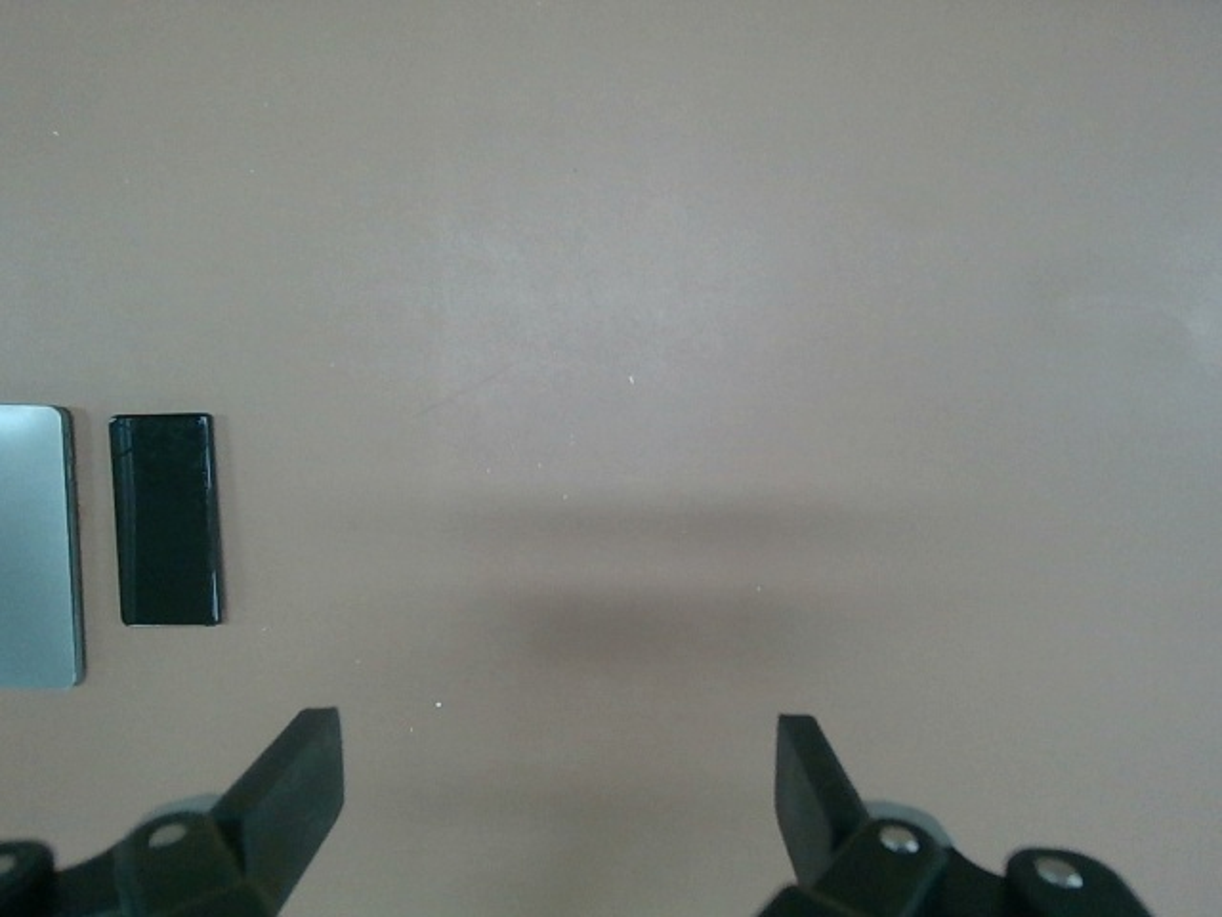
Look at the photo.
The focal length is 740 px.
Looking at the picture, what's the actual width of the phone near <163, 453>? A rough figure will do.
Approximately 7 cm.
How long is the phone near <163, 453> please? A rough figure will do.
Approximately 16 cm.
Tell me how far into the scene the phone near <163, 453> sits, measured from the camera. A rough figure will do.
Approximately 53 cm.
